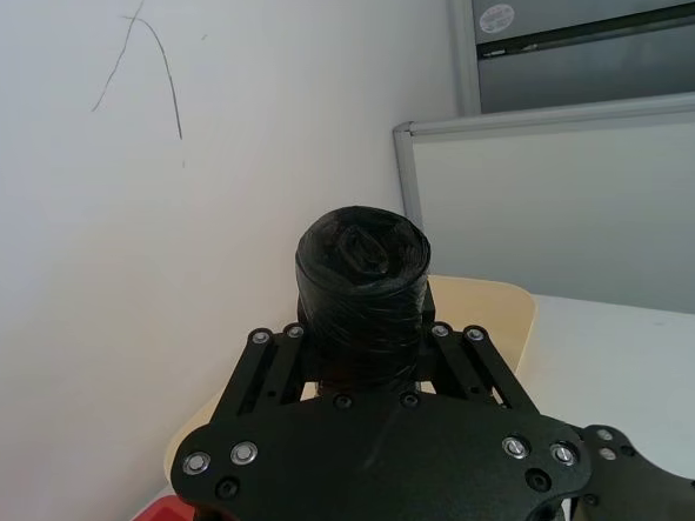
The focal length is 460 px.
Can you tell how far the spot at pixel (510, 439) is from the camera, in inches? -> 4.5 inches
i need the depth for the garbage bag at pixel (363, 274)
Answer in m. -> 0.145 meters
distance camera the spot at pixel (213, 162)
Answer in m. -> 0.437 meters
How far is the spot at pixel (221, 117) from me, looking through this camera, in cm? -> 43.6 centimeters
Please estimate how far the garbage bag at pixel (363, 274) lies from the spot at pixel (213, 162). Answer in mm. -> 335 millimeters
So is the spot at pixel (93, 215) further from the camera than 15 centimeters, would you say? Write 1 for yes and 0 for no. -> 1
